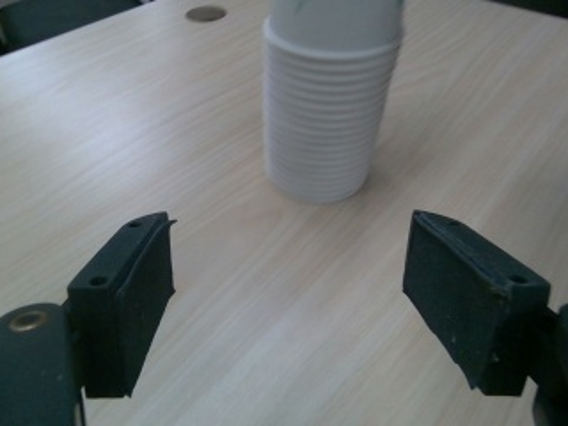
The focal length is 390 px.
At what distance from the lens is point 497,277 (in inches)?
2.84

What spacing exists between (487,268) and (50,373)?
7.5cm

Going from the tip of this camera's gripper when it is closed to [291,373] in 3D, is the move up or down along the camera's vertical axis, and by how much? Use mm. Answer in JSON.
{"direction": "down", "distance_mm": 70}

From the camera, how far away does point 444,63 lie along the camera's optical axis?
0.388 meters

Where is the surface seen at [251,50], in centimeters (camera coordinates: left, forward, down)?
(3.5, 39.7, -16.8)

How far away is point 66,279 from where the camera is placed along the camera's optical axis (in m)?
0.212

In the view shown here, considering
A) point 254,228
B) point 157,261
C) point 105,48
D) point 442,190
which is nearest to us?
point 157,261

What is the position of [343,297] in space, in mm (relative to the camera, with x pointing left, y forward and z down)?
(-32, 213, 46)

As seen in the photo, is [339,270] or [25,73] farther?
[25,73]

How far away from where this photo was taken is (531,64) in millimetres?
390

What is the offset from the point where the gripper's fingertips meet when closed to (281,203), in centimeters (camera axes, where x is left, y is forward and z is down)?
(0.2, 14.4, -1.4)

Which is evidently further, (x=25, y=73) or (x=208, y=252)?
(x=25, y=73)

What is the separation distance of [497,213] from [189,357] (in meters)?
0.209

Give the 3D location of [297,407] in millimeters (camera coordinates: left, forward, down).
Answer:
(-6, 175, 88)

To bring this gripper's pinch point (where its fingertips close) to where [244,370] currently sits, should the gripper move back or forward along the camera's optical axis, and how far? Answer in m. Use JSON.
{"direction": "forward", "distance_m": 0.071}

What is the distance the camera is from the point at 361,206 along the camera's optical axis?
258 mm

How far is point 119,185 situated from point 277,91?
0.132 metres

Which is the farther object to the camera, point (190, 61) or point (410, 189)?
point (190, 61)

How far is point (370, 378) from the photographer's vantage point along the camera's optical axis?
0.185 m

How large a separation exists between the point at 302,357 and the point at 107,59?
0.355 metres

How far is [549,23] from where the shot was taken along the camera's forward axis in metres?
0.450

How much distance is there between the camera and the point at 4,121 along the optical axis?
310mm

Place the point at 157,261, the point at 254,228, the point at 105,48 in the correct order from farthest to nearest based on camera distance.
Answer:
the point at 105,48 > the point at 254,228 > the point at 157,261

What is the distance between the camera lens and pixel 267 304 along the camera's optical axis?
0.208m

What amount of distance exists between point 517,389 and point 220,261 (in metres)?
0.171

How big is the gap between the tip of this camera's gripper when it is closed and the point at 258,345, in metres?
0.100

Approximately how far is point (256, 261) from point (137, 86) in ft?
0.744
